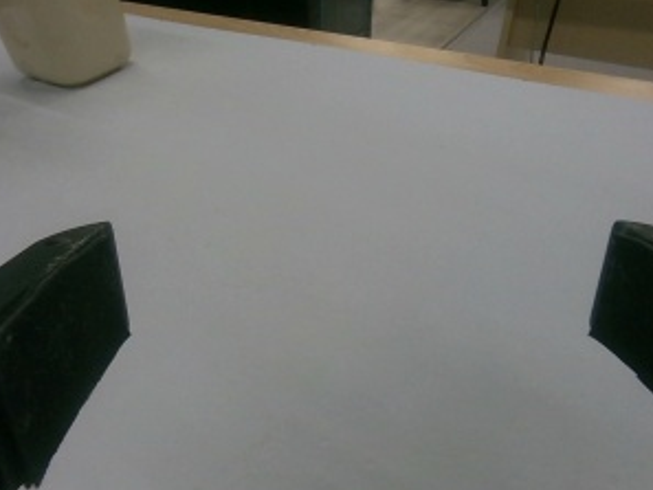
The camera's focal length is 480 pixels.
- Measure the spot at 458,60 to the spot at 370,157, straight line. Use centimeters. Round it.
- 25 cm
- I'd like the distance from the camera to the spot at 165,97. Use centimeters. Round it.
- 39 cm
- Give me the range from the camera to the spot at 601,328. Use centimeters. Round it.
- 9 cm
